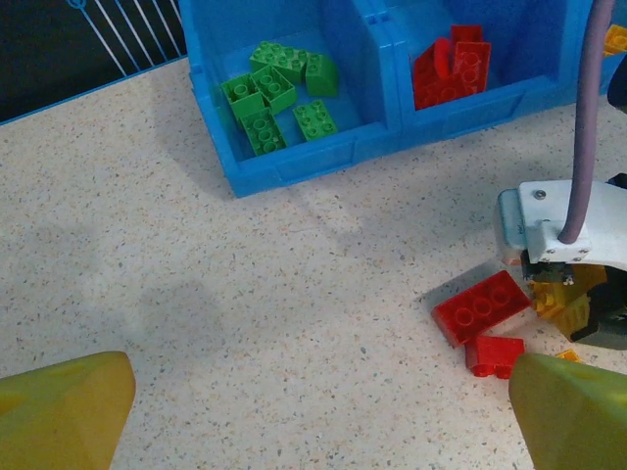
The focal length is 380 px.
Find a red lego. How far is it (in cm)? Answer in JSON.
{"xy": [491, 354], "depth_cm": 26.1}
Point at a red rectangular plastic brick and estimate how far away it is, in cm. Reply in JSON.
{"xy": [477, 308], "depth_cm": 28.2}
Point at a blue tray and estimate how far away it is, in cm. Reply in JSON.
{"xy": [373, 38], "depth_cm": 28.9}
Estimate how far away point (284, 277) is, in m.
0.331
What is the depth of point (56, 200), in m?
0.393
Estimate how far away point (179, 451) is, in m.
0.279
